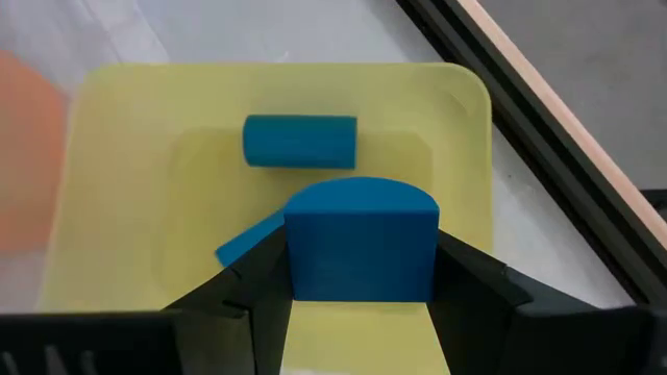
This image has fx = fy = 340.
### The dark blue block located at 359,242 less wide than 2 cm? Answer in JSON.
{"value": false}

### Along the viewing direction, how far away is the dark blue block located at 359,242 (cm)? Answer in JSON.
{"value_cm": 8.6}

